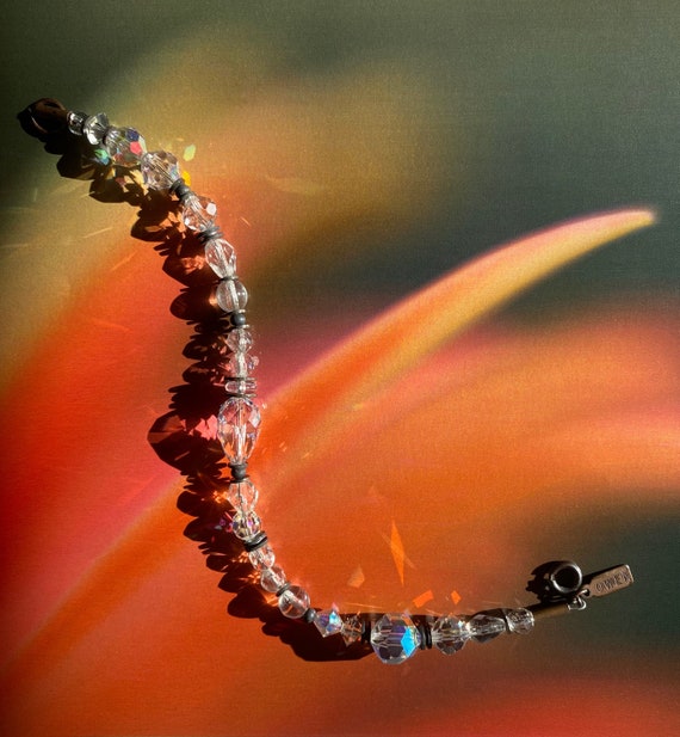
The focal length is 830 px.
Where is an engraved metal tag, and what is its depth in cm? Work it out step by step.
Position in the image: (609, 581)
Endpoints: (585, 587), (631, 573)
Size in pixels = sqrt((631 - 585)^2 + (587 - 573)^2) = 48 px
True size: about 1.1 cm
Depth = focal length * true size / size in pixels = 830 * 1.1 / 48 = 19.0 cm
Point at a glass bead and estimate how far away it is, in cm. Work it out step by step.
Position in the image: (238, 428)
Endpoints: (236, 464), (240, 397)
Size in pixels = sqrt((240 - 236)^2 + (464 - 397)^2) = 67 px
True size: about 1.4 cm
Depth = focal length * true size / size in pixels = 830 * 1.4 / 67 = 17.3 cm
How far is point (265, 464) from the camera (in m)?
0.187
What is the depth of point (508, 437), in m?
0.186
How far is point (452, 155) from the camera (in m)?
0.186
